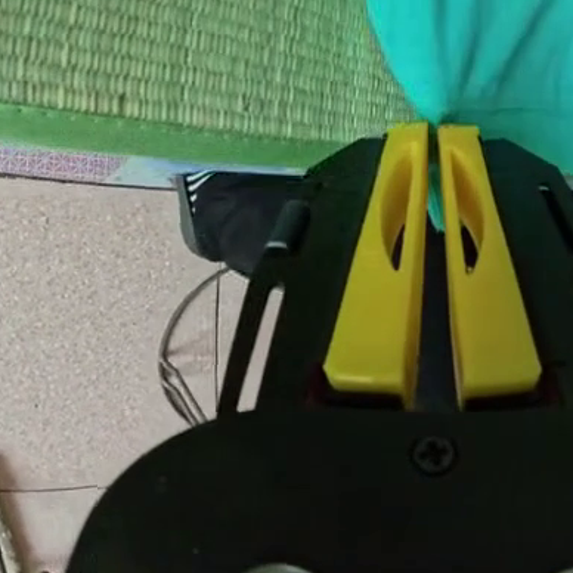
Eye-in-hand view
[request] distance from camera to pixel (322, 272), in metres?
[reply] 0.084
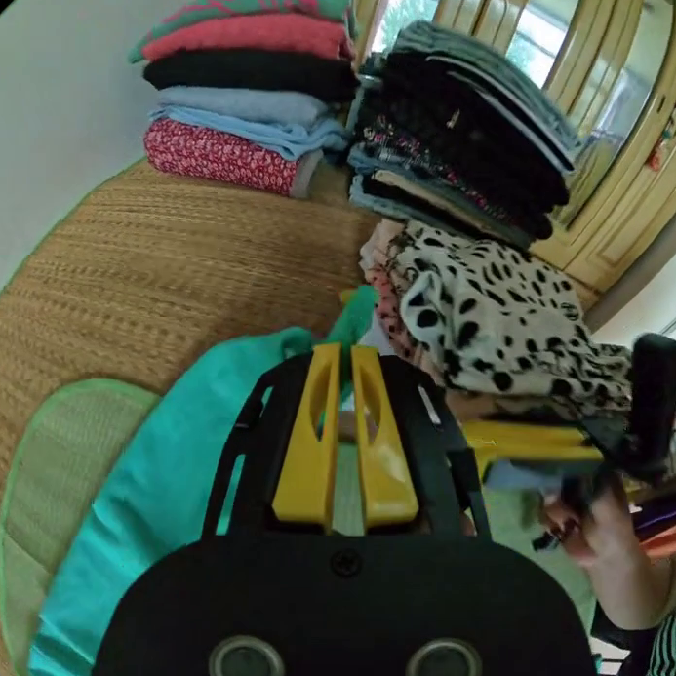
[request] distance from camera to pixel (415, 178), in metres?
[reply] 0.441
